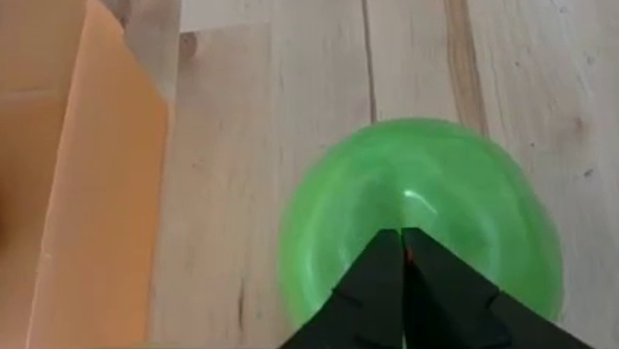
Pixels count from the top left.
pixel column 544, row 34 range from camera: 19.8 cm
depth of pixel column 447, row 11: 21.0 cm
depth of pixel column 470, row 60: 20.1 cm
